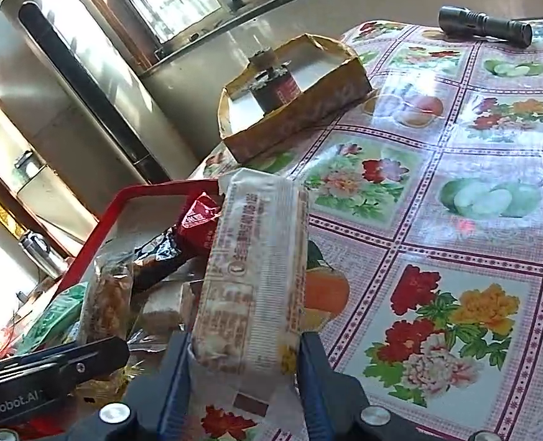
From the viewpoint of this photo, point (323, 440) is 72 millimetres away.
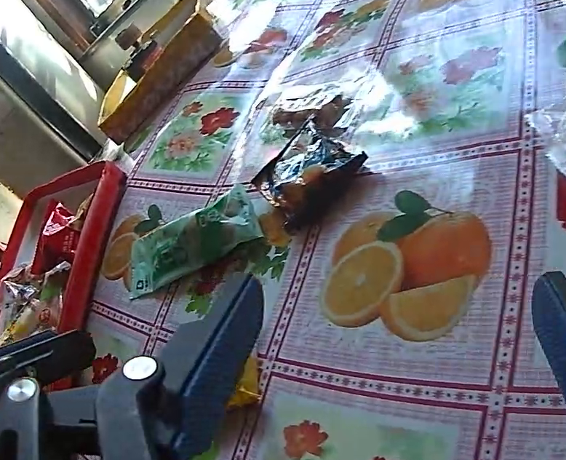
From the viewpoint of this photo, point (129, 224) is 391 millimetres away.
